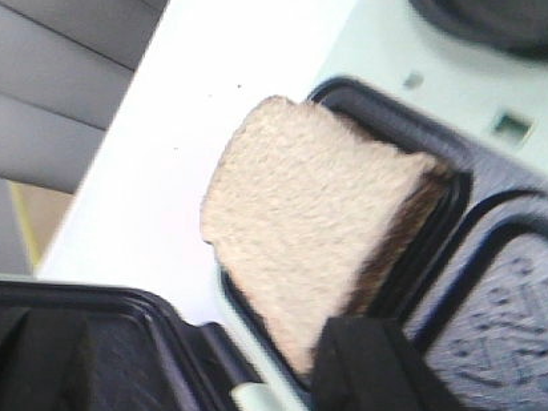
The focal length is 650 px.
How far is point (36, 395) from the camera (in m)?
0.091
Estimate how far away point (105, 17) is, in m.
1.104
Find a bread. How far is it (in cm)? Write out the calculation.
Pixel: (314, 206)
Edges: (247, 300), (362, 129)
Size in the image = sqrt((362 - 247)^2 + (300 - 129)^2) = 206 px
Physical size: about 10.1 cm
Depth = focal length * physical size / size in the image = 650 * 10.1 / 206 = 31.9 cm
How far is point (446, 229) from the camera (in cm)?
26.7
